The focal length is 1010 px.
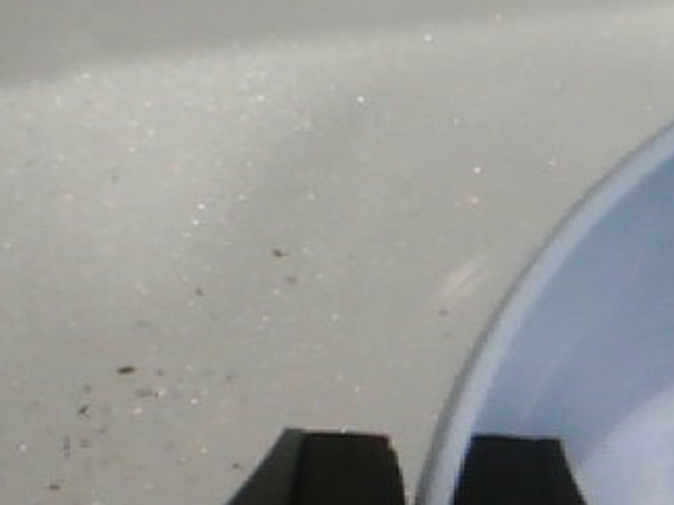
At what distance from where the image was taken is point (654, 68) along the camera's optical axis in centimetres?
17.8

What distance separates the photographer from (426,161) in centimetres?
17.5

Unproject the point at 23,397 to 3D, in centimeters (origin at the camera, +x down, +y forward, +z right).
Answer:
(2.4, 16.9, -5.1)

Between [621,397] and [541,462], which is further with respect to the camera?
[621,397]

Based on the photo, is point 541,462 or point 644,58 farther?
point 644,58

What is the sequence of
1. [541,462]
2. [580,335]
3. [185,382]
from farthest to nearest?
[185,382], [580,335], [541,462]

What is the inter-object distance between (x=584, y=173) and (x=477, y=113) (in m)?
0.022

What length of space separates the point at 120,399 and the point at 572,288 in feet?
0.255

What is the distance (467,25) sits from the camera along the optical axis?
0.177 metres

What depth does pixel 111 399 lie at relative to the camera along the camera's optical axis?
170mm

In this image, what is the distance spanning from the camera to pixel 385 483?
103mm

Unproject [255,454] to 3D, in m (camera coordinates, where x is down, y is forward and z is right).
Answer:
(0.034, 0.170, -0.014)

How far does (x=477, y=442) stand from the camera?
0.113 meters

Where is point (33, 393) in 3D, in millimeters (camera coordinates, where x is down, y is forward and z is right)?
(23, 169, -49)

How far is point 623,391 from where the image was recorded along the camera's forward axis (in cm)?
15.9

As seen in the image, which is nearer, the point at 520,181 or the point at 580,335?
the point at 580,335

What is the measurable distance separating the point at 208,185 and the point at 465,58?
5.0cm

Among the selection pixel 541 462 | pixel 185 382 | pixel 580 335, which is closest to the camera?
pixel 541 462

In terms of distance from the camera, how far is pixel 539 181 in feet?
0.575

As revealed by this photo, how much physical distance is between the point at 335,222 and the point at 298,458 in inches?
2.81

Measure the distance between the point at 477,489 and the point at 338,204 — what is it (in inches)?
3.15

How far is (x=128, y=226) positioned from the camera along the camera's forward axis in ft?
0.566

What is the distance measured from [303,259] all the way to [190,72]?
1.46 inches
